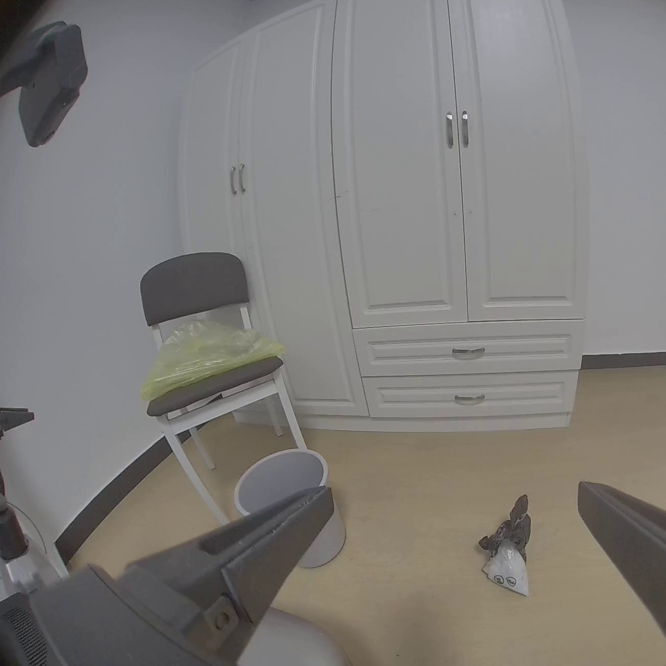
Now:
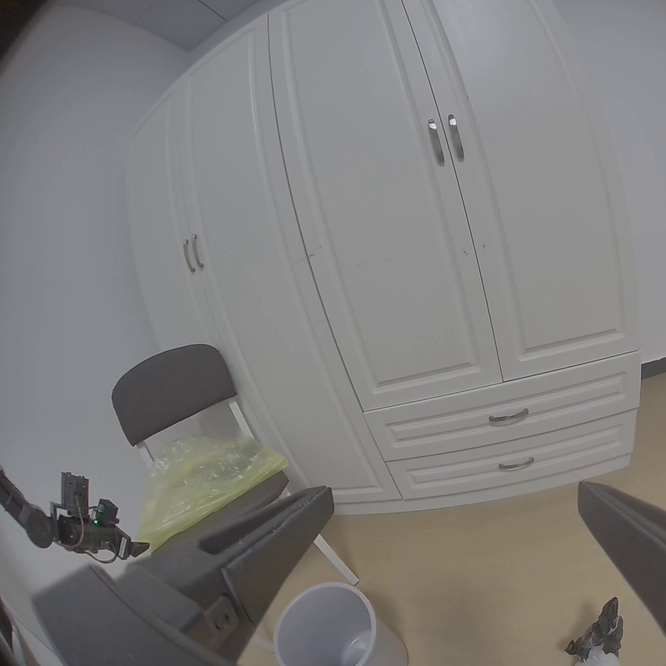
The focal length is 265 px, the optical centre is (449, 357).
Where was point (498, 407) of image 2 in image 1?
[461, 342]
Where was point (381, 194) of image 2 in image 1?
[401, 160]
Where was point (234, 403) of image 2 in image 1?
[244, 308]
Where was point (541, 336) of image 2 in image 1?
[503, 290]
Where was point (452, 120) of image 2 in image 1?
[464, 115]
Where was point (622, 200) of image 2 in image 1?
[587, 196]
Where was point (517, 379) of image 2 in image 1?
[480, 321]
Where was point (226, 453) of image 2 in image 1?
[233, 339]
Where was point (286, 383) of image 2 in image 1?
[294, 296]
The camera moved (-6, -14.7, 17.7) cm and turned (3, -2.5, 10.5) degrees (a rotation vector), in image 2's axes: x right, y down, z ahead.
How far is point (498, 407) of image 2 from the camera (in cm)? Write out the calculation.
Match in image 1: (461, 342)
Lens distortion: small
Corrected for the turn = (461, 342) rotated by (-3, 2.5, -10.5) degrees = (471, 353)
Parallax in y = 353 - 407 = -54 px
Pixels from centre = 353 - 357 = -4 px
Depth = (focal length * move down - pixels from centre * move ahead) / parallax = (265 * (-14.7) - (-4) * 17.7) / (-54) = (-3895.5 - (-70.8)) / (-54) = -3824.7 / (-54) = 70.8 cm
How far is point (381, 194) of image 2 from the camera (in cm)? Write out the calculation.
Match in image 1: (401, 160)
Lens distortion: too large to triangulate
Depth by eye ~ 53.9 cm
